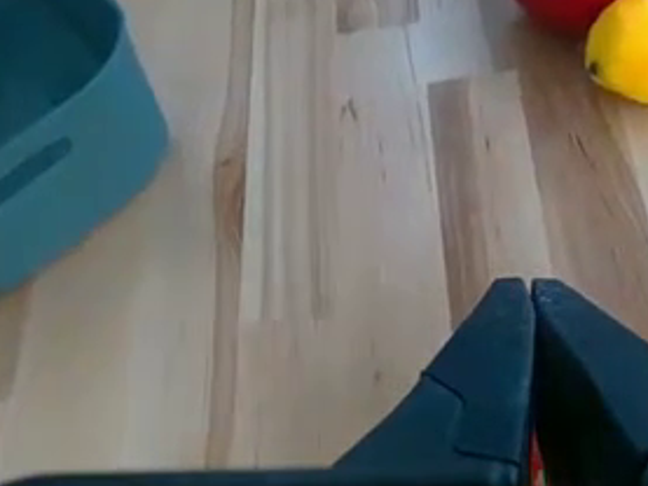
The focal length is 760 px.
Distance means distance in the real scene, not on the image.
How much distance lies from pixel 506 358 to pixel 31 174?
270 mm

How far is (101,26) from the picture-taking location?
35.5 centimetres

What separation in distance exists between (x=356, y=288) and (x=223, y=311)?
0.186ft

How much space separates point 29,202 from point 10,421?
8.8cm

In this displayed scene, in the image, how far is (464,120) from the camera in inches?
13.68

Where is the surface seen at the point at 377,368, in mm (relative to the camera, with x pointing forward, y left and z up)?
(305, -22, -49)

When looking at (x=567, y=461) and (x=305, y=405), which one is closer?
(x=567, y=461)

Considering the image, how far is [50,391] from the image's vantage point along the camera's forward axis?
33.7cm

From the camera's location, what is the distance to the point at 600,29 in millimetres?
308

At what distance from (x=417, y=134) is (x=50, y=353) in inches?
7.15

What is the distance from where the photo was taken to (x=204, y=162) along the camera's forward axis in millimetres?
372

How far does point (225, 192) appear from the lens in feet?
1.185

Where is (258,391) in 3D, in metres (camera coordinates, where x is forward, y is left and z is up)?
(0.314, 0.024, -0.058)

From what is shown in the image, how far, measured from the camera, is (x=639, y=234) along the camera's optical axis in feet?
0.984

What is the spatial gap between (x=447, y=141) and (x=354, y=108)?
50mm

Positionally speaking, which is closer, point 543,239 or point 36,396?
point 543,239

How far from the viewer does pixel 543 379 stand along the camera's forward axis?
8.4cm

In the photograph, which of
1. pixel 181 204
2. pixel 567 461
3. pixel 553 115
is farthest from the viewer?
pixel 181 204

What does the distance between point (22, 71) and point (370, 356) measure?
24.7 centimetres

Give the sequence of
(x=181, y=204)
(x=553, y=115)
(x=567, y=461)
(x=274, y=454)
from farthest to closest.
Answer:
(x=181, y=204) → (x=553, y=115) → (x=274, y=454) → (x=567, y=461)

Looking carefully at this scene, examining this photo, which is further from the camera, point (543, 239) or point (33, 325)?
point (33, 325)

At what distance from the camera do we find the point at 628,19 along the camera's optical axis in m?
0.298

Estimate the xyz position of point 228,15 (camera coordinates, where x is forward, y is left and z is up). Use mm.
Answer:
(414, 50, 123)
